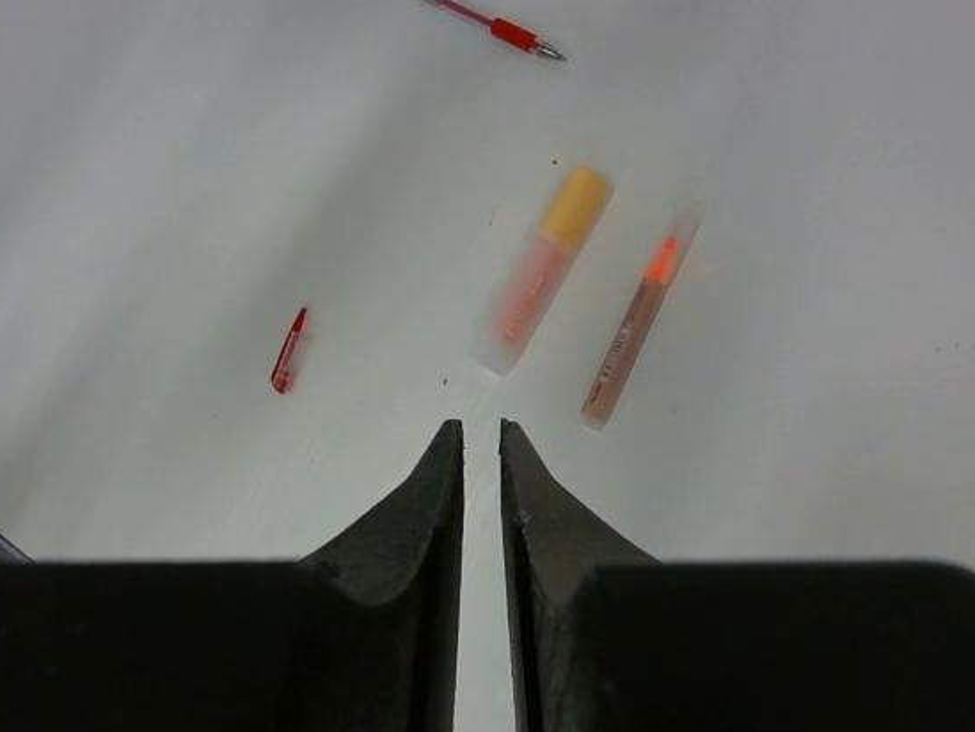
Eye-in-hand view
Exchanging the orange-capped pen at pixel (663, 267) with the red pen at pixel (501, 29), does the orange-capped pen at pixel (663, 267) travel toward the image's right or left side?
Answer: left
Which way, right or left, should the view swing so the shot moves off the orange-capped pen at pixel (663, 267) and onto the red pen at pixel (501, 29)?
Answer: left
